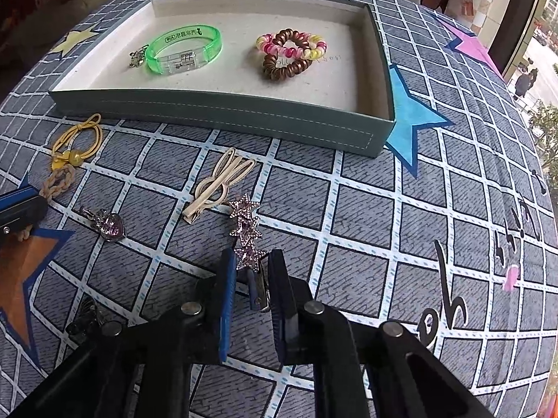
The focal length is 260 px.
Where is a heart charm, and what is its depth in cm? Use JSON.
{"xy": [108, 226], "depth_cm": 14.6}
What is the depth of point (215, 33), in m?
0.223
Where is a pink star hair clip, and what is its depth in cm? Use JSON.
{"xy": [246, 230], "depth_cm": 14.1}
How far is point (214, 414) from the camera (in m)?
0.097
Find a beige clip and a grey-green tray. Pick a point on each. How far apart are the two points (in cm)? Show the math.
Beige clip: at (218, 179), depth ≈ 15.6 cm
Grey-green tray: at (214, 112), depth ≈ 16.3 cm
Offset in the image plane ≈ 4.5 cm
Depth offset = 16.3 - 15.6 = 0.7 cm
Straight-line distance = √(offset in the image plane² + depth offset²) = √(4.5² + 0.7²) = 4.6 cm
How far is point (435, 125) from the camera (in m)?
0.172
